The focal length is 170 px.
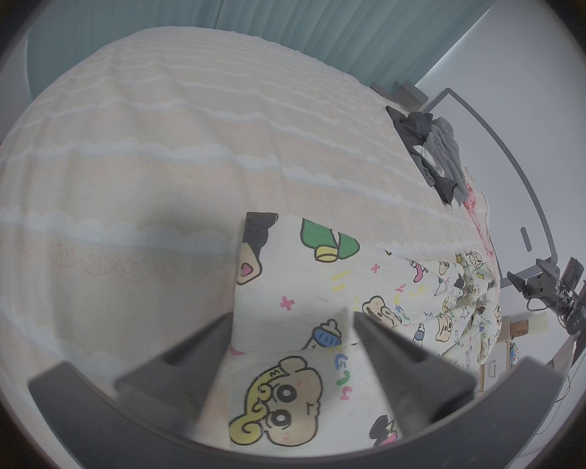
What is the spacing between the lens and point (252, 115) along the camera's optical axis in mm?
168

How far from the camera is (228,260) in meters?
0.098

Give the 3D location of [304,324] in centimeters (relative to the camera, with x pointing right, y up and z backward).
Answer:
(0.8, -6.2, -10.6)

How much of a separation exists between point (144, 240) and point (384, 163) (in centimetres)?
34.0

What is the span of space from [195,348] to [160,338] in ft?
0.066

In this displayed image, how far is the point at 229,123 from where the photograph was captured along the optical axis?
14.8 centimetres

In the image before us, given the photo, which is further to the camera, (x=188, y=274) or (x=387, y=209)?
(x=387, y=209)

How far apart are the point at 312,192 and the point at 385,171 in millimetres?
181

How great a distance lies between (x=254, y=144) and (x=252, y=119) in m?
0.048

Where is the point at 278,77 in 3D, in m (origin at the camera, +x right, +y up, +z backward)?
(-0.032, 0.332, -0.268)

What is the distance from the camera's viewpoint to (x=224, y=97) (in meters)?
0.166

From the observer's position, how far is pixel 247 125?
15.7 centimetres

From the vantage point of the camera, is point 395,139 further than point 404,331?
Yes

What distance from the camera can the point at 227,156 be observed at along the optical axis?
129mm

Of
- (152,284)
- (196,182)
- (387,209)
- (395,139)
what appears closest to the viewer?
(152,284)

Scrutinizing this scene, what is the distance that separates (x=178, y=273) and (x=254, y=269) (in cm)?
4.5

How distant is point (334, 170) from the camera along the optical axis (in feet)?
0.598

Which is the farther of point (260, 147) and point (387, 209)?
point (387, 209)

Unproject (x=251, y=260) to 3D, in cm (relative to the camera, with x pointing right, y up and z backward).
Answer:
(-2.3, -1.4, -9.0)

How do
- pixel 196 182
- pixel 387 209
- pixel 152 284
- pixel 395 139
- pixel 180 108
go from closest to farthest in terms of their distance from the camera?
1. pixel 152 284
2. pixel 196 182
3. pixel 180 108
4. pixel 387 209
5. pixel 395 139

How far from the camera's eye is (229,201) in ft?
0.374

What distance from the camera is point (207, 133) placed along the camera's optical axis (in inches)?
5.15

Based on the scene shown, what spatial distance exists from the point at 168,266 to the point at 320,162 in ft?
0.566
